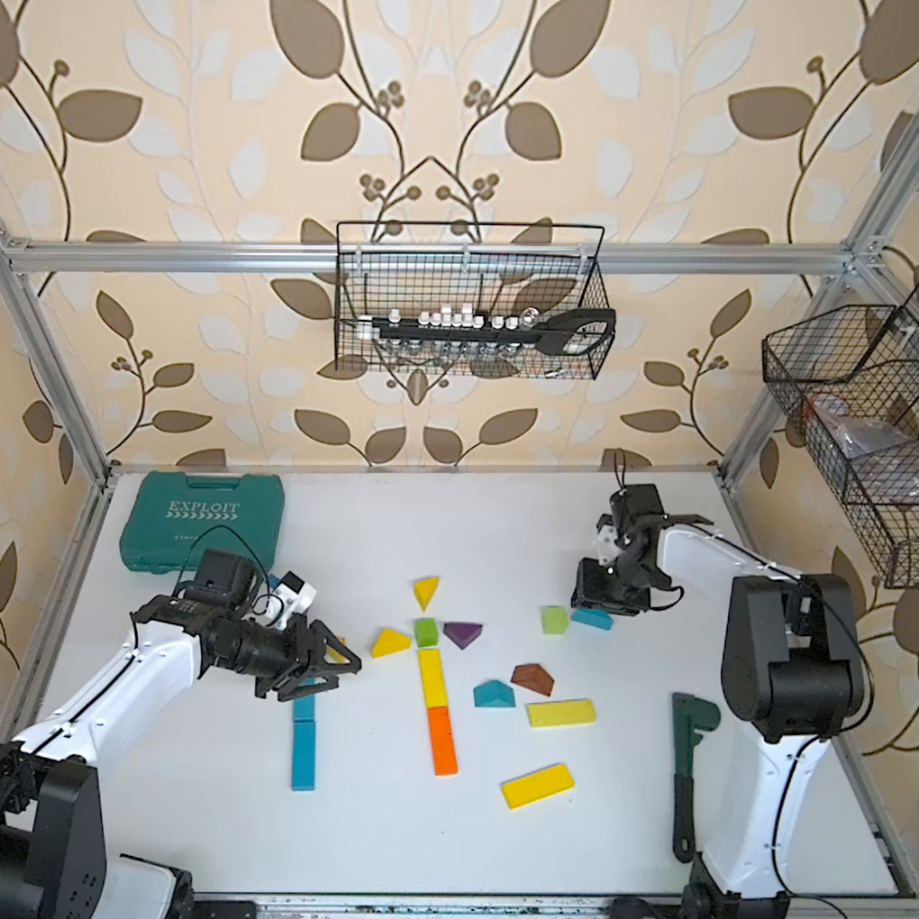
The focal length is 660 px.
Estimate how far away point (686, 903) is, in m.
0.688
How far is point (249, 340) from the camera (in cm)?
105.9
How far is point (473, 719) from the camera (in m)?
0.921
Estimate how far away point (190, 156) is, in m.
0.852
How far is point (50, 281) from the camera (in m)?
0.990
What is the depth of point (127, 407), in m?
1.164
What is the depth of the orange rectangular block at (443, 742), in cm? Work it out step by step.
Edge pixels: (437, 707), (449, 778)
Physical size ≈ 9.4 cm
Size in pixels = √((449 − 437)² + (778 − 707)²) = 72 px
Depth = focal length × physical size ÷ size in pixels = 660 × 9.4 ÷ 72 = 86.2 cm
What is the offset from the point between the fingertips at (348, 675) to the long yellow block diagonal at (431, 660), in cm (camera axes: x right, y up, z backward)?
11.6, -1.6, -17.6
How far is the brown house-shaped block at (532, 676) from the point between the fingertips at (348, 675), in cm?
29.0
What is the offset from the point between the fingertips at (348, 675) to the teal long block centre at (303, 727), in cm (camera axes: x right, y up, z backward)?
-6.6, -9.3, -10.2
